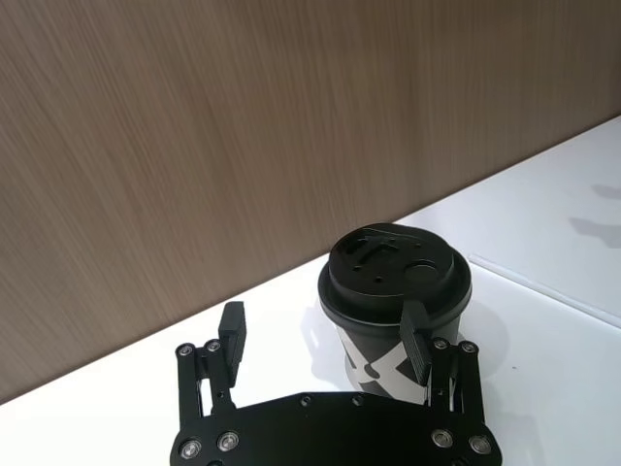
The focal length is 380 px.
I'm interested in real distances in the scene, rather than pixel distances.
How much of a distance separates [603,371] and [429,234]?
0.492ft

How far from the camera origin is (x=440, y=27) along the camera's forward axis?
389 millimetres

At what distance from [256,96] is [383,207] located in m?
0.191

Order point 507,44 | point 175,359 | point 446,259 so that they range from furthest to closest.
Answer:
1. point 507,44
2. point 175,359
3. point 446,259

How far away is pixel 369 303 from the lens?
0.621ft

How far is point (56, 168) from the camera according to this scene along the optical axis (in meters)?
0.291

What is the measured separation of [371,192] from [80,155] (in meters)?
0.280

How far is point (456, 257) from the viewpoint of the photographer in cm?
21.3

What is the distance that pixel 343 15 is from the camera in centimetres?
34.1

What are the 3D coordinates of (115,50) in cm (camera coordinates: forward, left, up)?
(28.7, 14.9, 13.4)

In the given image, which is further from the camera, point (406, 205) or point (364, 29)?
point (406, 205)

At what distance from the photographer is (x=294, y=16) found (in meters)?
0.325

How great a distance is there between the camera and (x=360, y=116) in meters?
0.387

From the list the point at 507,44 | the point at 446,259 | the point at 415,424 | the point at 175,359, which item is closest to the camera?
the point at 415,424

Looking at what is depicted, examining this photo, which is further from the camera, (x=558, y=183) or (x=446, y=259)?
(x=558, y=183)

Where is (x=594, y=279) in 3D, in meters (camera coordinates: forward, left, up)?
(0.326, -0.243, -0.045)

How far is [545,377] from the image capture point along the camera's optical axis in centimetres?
24.9

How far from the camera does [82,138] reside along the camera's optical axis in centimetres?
29.4

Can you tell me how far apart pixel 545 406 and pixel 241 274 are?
0.270 metres

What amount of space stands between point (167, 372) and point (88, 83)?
9.32 inches

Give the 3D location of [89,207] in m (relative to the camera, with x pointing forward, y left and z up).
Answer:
(0.308, 0.180, 0.016)

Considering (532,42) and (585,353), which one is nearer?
(585,353)

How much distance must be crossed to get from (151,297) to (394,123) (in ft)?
0.978
